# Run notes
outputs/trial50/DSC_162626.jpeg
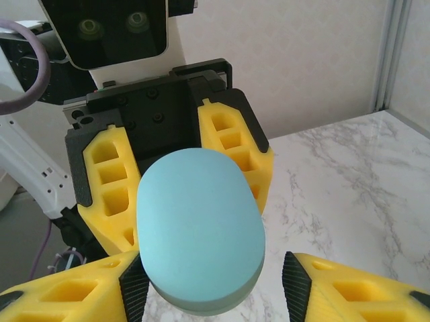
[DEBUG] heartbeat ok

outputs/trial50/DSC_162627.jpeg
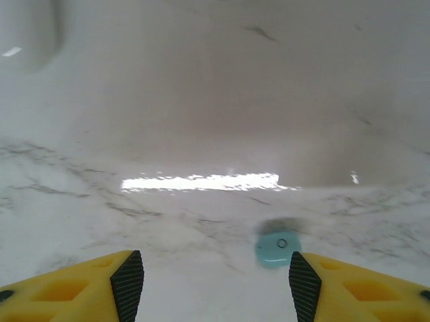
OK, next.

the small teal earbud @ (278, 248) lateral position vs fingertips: Right by 27 mm
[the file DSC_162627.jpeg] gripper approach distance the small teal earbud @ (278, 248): 20 mm
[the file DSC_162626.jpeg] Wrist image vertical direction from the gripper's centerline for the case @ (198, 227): Up
